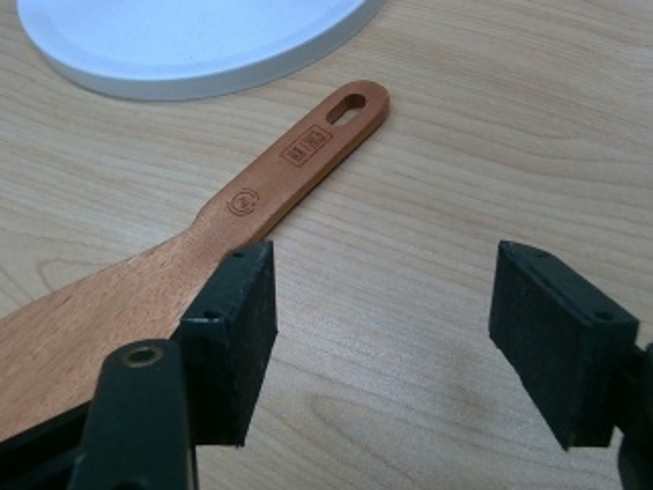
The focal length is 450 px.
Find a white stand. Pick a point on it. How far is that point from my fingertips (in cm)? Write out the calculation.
Where the fingertips would meet: at (381, 270), depth ≈ 11.2 cm
White stand: at (149, 50), depth ≈ 20.6 cm
Forward = object depth - fingertip depth = 20.6 - 11.2 = 9.4 cm
Right of the fingertips ≈ -10.0 cm
Down from the fingertips ≈ -9.7 cm
Distance = √(forward² + right² + down²) = √(9.4² + (-10.0)² + (-9.7)²) = 16.8 cm
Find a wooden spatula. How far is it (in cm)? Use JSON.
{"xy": [17, 374], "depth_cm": 14.0}
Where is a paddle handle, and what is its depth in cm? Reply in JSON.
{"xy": [239, 215], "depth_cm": 15.9}
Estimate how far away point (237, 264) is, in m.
0.088
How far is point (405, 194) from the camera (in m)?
0.167
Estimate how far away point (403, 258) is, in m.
0.155
